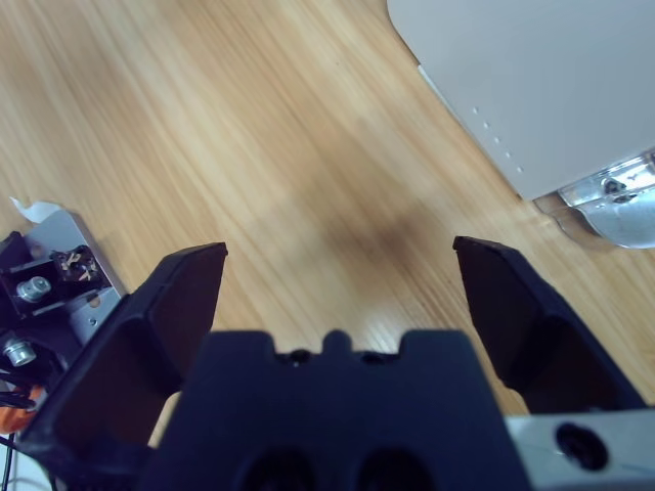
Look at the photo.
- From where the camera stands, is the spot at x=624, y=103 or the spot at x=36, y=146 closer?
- the spot at x=624, y=103
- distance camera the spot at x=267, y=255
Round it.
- 22 cm
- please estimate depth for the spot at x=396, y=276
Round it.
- 22 cm
